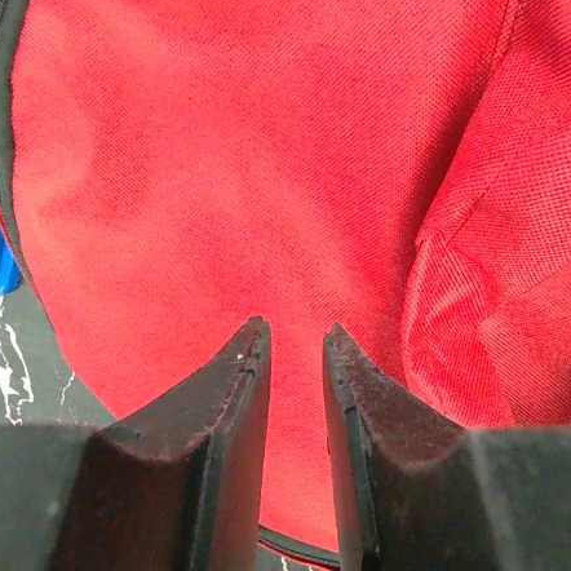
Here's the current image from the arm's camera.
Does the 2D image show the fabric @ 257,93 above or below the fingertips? Above
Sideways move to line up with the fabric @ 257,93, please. Left 12 millimetres
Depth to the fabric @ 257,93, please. 184 millimetres
